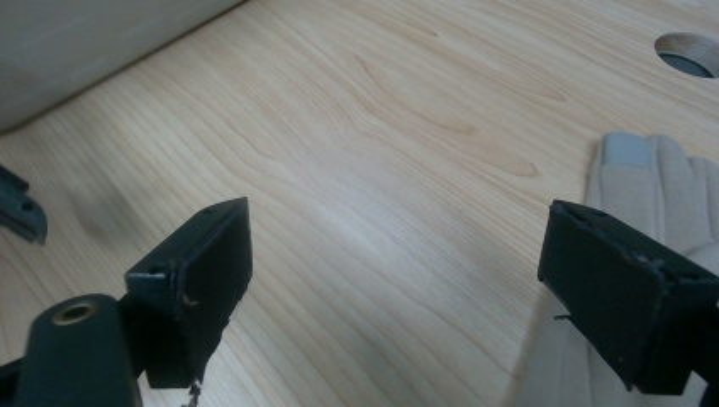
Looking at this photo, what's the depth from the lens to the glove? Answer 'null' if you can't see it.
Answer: Approximately 7.1 in.
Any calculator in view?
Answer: no
